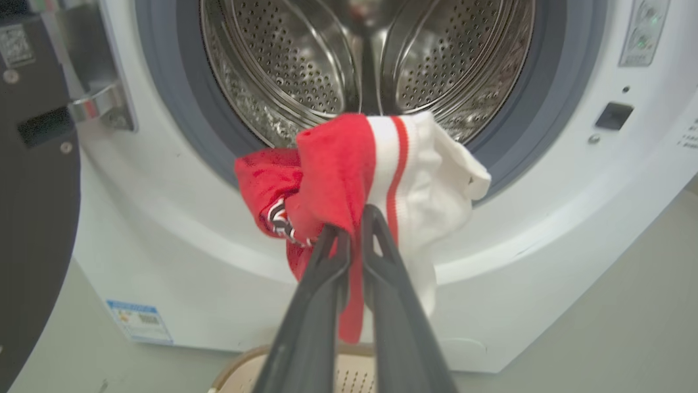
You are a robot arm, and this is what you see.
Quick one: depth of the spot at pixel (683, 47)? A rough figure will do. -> 0.21 metres
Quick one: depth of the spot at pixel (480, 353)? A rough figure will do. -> 0.48 metres
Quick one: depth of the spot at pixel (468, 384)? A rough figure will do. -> 0.54 metres
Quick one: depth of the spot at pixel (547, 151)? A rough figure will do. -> 0.28 metres
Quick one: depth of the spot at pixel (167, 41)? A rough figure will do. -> 0.24 metres
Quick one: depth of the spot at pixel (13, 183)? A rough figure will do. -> 0.21 metres
